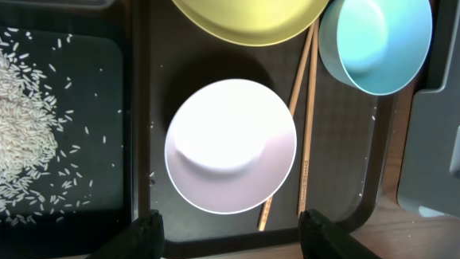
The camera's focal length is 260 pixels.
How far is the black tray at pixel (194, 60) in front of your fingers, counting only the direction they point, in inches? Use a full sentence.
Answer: Measured along the approach axis, the fingertips are short of the black tray at pixel (194, 60) by 7.0 in.
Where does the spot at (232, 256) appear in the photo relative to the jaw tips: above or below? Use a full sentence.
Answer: The spot at (232, 256) appears below the jaw tips in the photo.
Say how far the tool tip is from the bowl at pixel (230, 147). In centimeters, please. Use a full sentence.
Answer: Measured from the fingertips, the bowl at pixel (230, 147) is 17.4 cm away.
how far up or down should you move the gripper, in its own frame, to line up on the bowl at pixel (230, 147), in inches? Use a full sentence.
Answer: The gripper's vertical error to the bowl at pixel (230, 147), expressed in its own frame, is 2.4 in down.
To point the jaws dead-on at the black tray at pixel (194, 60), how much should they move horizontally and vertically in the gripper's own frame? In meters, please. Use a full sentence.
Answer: The alignment correction needed for the black tray at pixel (194, 60) in gripper coordinates is 0.033 m to the left and 0.025 m up.
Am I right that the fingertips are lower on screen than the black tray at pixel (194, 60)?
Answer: Yes.
